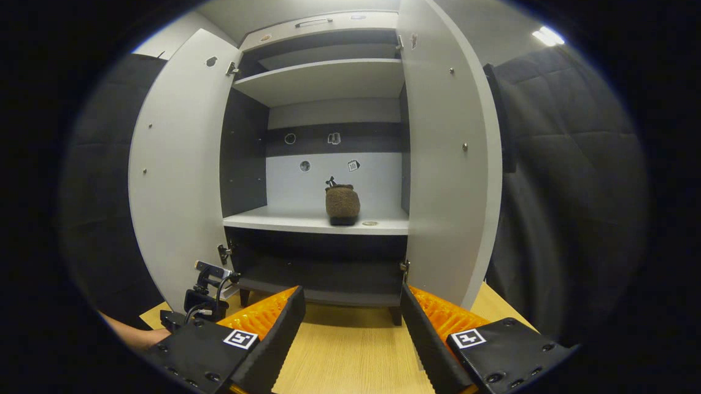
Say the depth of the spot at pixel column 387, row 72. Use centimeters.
I'd say 43 centimeters.
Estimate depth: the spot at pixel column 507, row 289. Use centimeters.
Estimated at 64 centimeters.
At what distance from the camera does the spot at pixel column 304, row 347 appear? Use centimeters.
It's roughly 32 centimeters from the lens.
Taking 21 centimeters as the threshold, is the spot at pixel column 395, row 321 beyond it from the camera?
yes
